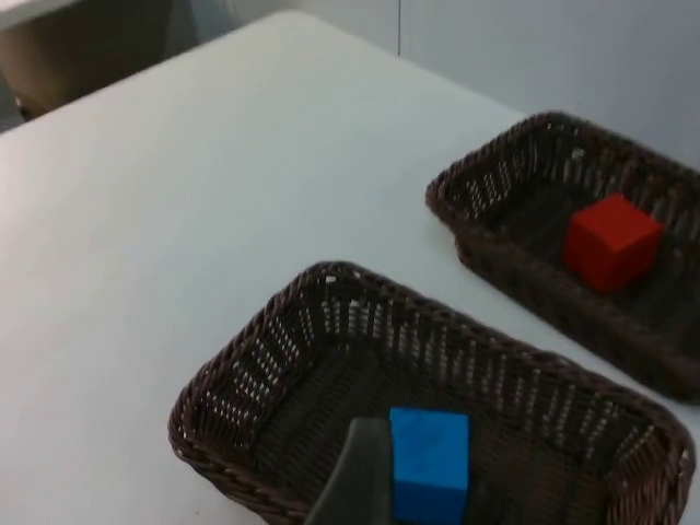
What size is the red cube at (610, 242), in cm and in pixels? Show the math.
Physical size: about 6.8 cm
Opposite edges: (582, 277), (638, 209)
Size in pixels = sqrt((638 - 582)^2 + (277 - 209)^2) = 88 px
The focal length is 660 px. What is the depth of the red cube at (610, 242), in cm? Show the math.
Distance = focal length * physical size / size in pixels = 660 * 6.8 / 88 = 51.0 cm
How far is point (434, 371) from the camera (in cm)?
49.4
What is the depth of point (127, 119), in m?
0.79
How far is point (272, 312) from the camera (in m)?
0.48
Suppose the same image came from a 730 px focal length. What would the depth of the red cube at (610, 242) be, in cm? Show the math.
Distance = focal length * physical size / size in pixels = 730 * 6.8 / 88 = 56.4 cm
